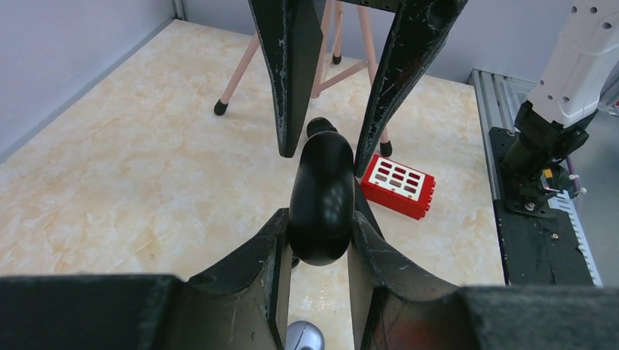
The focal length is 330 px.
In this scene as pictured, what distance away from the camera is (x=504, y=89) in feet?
2.344

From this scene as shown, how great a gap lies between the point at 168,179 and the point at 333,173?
40.3cm

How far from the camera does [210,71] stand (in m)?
0.656

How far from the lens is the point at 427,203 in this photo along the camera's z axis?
450 millimetres

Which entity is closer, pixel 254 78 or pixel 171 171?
pixel 171 171

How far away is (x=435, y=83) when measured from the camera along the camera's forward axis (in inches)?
27.79

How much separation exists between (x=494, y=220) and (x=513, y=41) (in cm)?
44.8

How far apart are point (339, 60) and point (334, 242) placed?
658mm

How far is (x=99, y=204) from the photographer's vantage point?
43.7cm

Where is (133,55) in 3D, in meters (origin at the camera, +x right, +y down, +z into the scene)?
(-0.355, -0.240, 0.666)

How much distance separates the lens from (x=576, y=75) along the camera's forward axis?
1.195ft

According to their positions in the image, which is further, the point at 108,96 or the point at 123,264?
the point at 108,96

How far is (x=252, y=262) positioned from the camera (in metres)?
0.086

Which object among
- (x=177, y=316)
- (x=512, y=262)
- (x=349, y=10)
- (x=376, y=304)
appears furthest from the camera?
(x=349, y=10)

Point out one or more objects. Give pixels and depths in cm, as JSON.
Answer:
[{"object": "glossy black oval charging case", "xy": [321, 200], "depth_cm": 12.0}]

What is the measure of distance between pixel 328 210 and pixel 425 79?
0.683m

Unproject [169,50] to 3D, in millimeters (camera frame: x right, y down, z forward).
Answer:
(-292, -261, 690)

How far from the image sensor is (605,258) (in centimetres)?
44.8
